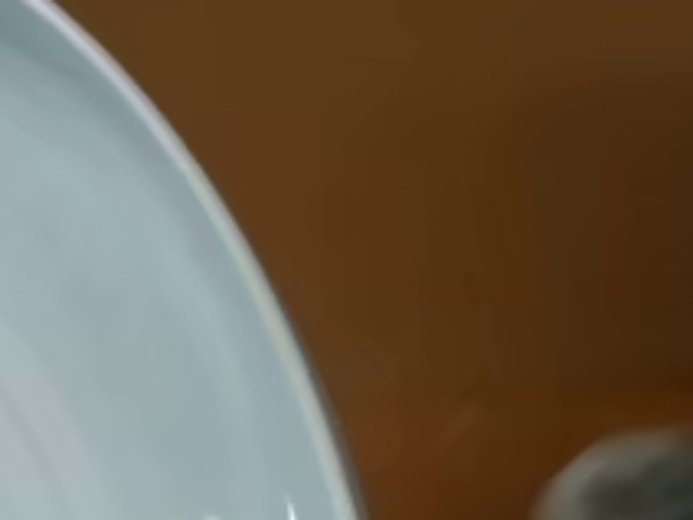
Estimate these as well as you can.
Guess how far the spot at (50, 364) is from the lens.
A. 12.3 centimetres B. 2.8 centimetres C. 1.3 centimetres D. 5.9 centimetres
A
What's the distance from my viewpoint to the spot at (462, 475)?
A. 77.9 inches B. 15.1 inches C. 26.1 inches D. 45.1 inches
B
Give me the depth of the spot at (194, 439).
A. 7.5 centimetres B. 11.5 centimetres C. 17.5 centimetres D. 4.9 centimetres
B
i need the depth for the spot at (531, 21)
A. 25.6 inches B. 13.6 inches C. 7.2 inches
B
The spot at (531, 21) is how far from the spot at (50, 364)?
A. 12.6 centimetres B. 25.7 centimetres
B
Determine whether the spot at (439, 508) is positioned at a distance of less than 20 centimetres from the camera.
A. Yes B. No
B
